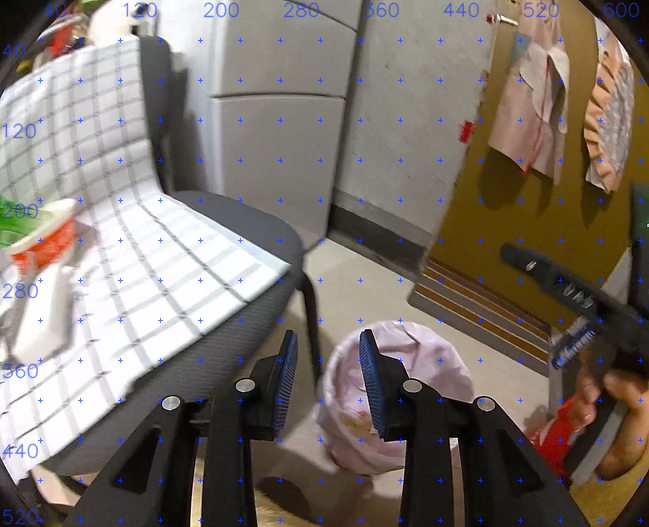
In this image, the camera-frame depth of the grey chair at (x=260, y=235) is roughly twenty-six centimetres.
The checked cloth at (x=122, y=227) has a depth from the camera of twenty-eight centimetres.
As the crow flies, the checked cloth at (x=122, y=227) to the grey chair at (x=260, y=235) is twenty-four centimetres.
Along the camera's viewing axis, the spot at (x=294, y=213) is eighty centimetres out.
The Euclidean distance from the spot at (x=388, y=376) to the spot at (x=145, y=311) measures twenty centimetres.
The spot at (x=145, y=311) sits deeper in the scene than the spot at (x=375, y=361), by eight centimetres.
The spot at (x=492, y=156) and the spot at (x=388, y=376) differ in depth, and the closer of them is the spot at (x=388, y=376).
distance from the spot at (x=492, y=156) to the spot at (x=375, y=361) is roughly eighty-two centimetres
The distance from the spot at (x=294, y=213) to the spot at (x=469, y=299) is seventy-seven centimetres.
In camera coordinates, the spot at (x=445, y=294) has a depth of ninety-two centimetres.
